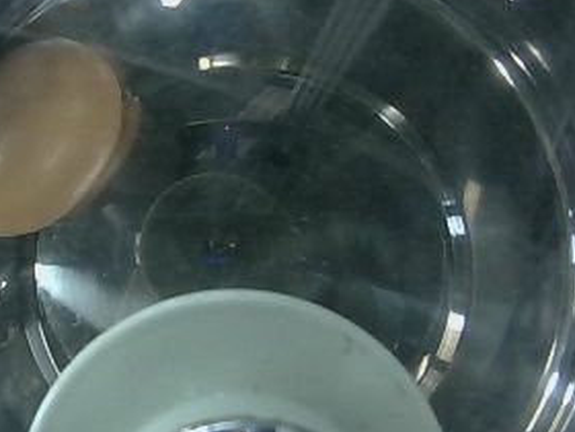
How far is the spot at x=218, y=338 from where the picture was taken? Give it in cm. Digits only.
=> 15.3
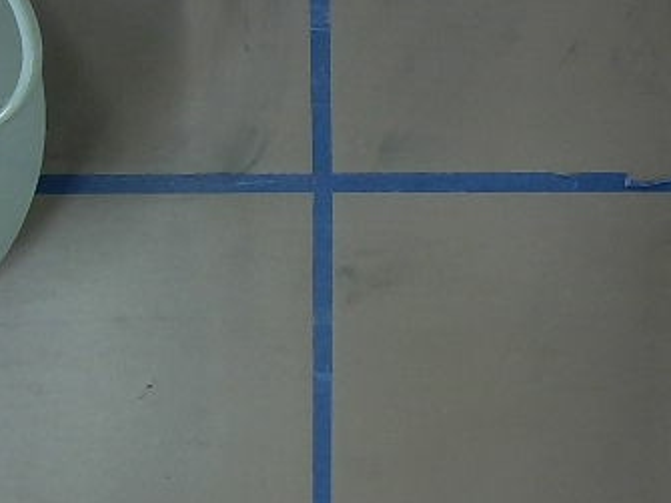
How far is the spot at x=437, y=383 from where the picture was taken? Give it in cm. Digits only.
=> 49.3
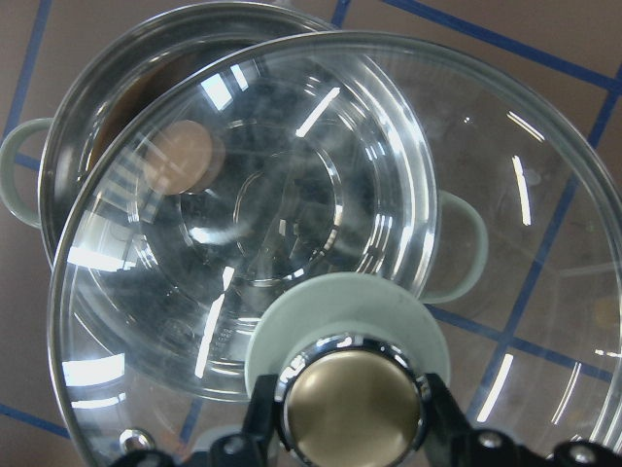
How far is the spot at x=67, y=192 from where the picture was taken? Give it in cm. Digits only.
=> 28.3
